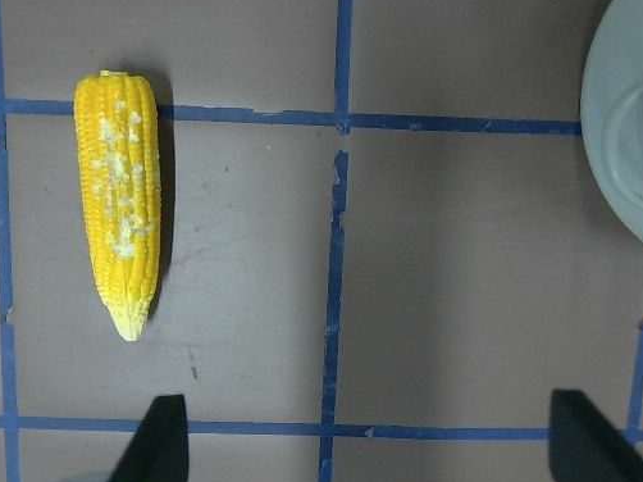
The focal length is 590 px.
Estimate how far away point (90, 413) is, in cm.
45.2
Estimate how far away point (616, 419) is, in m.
0.46
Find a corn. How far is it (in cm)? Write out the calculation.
Position in the image: (115, 113)
Edges: (113, 73), (127, 340)
Span in the image = sqrt((127 - 113)^2 + (340 - 73)^2) = 267 px
True span ≈ 18.2 cm
Depth = focal length * true span / span in the image = 590 * 18.2 / 267 = 40.2 cm
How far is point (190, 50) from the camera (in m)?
0.41
